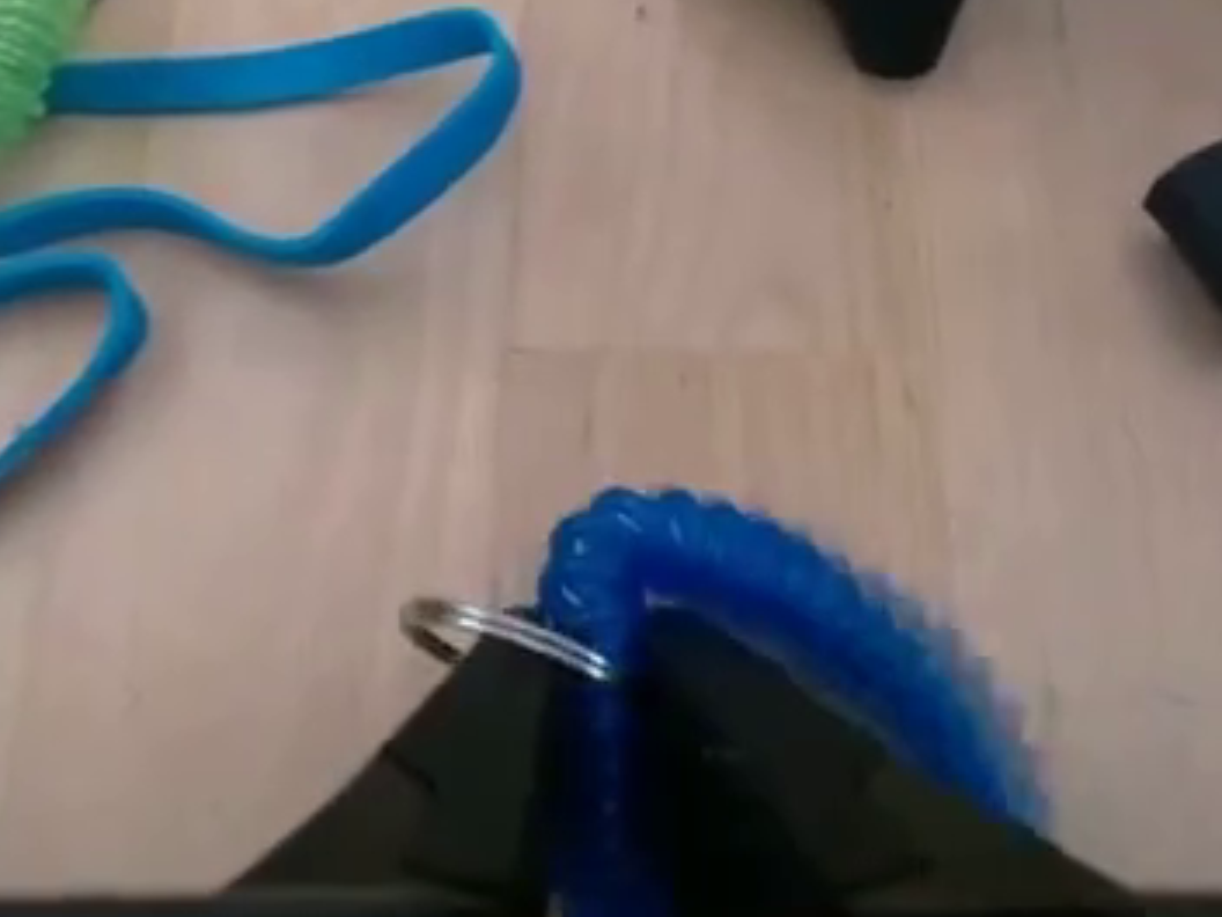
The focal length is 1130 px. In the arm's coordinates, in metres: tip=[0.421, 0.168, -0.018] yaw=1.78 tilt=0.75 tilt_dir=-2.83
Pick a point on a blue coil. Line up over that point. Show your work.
Blue coil: at (657, 547)
Going straight down, the gripper lands at: (611, 662)
Offset right in the picture ~ 0.005 m
Offset up in the picture ~ 0.009 m
Picture right, in the arm's axes = (cos(yaw), sin(yaw)) = (cos(1.78), sin(1.78)) = (-0.208, 0.978)
Picture up, in the arm's axes = (-sin(yaw), cos(yaw)) = (-0.978, -0.208)
Move = offset right * picture right + offset up * picture up = 0.005 * (-0.208, 0.978) + 0.009 * (-0.978, -0.208) = (-0.010, 0.003) m
Goal = tip + move = (0.421, 0.168) + (-0.010, 0.003) = (0.411, 0.171) m
Length of the move = sqrt((-0.010)**2 + 0.003**2) = 0.010 m
Lined up before moving (within 0.02 m)? 0.010 < 0.02, so yes
